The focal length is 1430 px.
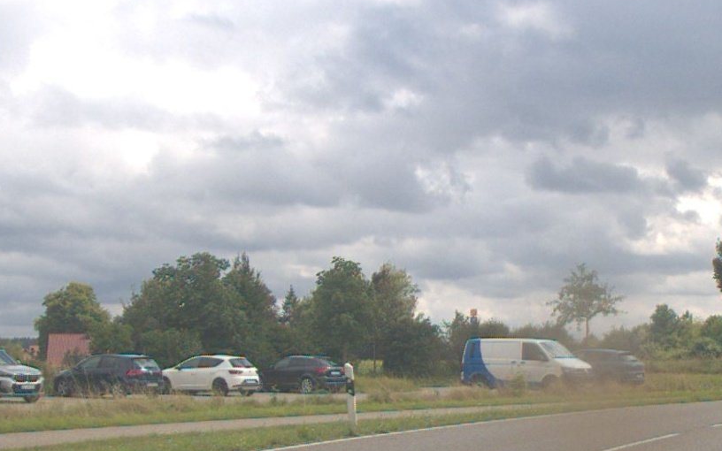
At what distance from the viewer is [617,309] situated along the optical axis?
74.2m

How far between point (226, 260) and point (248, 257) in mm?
11769

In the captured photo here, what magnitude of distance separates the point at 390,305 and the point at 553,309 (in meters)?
14.7

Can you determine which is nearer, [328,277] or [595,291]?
[328,277]

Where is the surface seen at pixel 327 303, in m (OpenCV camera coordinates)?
(-1.41, 3.16, 60.77)

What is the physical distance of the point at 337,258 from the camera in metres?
60.9

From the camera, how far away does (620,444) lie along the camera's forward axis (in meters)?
19.0

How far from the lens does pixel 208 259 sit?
2350 inches

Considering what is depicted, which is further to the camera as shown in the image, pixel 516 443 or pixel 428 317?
pixel 428 317

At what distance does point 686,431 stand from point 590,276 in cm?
5188

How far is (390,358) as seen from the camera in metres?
72.5

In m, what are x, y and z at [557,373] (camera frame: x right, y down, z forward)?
(6.57, 4.69, 47.16)

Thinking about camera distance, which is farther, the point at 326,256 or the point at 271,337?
the point at 271,337

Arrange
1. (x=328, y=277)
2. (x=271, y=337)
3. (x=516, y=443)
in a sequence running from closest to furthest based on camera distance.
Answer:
(x=516, y=443), (x=328, y=277), (x=271, y=337)

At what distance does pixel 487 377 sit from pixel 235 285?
14.2m

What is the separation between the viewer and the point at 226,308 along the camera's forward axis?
5874cm

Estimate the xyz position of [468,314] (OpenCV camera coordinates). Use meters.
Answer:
(5.47, 4.30, 72.17)

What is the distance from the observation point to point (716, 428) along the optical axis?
22520 mm

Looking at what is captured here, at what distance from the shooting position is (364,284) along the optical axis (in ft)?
197

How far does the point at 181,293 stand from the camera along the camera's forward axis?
58.5 metres

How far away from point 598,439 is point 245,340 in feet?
131

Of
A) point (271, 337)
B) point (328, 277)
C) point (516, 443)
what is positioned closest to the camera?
point (516, 443)

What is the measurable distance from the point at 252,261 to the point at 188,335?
52.5 feet
